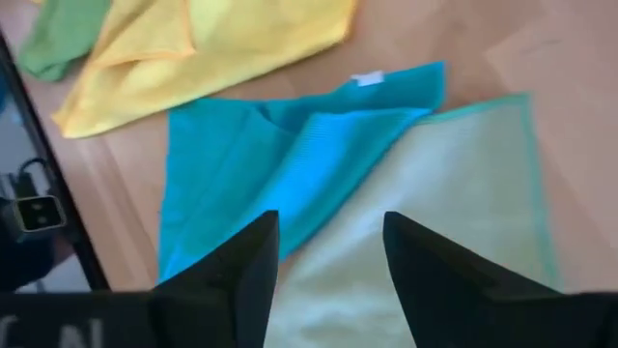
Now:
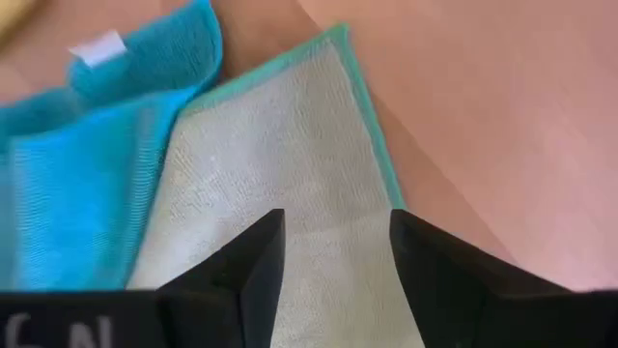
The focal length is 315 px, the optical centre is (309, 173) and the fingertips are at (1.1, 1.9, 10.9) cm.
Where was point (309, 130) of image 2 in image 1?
[488, 151]
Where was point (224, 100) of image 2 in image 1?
[446, 120]
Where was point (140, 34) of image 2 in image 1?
[393, 75]
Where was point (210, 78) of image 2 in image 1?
[437, 106]
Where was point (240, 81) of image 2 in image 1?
[455, 112]
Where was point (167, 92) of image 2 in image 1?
[413, 108]
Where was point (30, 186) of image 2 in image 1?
[307, 140]
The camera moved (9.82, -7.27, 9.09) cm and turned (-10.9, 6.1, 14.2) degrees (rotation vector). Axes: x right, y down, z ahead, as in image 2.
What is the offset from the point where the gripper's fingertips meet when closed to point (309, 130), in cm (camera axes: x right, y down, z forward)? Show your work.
In image 1: (488, 151)
Lens distortion: small
Corrected for the turn = (488, 151) rotated by (10.9, -6.1, -14.2) degrees = (435, 53)
Disparity in x = 435 - 309 = 126 px
Pixels from centre = 435 - 309 = 126 px
Depth = (focal length * move right - pixels from centre * move ahead) / disparity = (315 * 9.82 - 126 * 9.09) / 126 = (3093.3 - 1145.34) / 126 = 1947.96 / 126 = 15.5 cm
Right of the camera = (x - centre x) * depth / focal length = (309 - 309) * 15.5 / 315 = 0.0 cm
Down from the camera = (y - centre y) * depth / focal length = (130 - 173) * 15.5 / 315 = -2.1 cm
From the fingertips = (right, down, depth) - fingertips = (0.0, -2.1, 15.5) - (1.1, 1.9, 10.9) = (-1.1, -4.0, 4.6) cm
Is that point where the fingertips would close? no
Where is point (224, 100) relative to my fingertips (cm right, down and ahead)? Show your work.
In image 1: (446, 120)
Lens distortion: small
Corrected for the turn = (446, 120) rotated by (10.9, -6.1, -14.2) degrees = (390, 30)
Disparity in x = 390 - 224 = 166 px
Pixels from centre = 390 - 309 = 81 px
Depth = (focal length * move right - pixels from centre * move ahead) / disparity = (315 * 9.82 - 81 * 9.09) / 166 = (3093.3 - 736.29) / 166 = 2357.01 / 166 = 14.2 cm
Right of the camera = (x - centre x) * depth / focal length = (224 - 309) * 14.2 / 315 = -3.8 cm
Down from the camera = (y - centre y) * depth / focal length = (100 - 173) * 14.2 / 315 = -3.3 cm
From the fingertips = (right, down, depth) - fingertips = (-3.8, -3.3, 14.2) - (1.1, 1.9, 10.9) = (-4.9, -5.2, 3.3) cm
Is that point where the fingertips would close? no
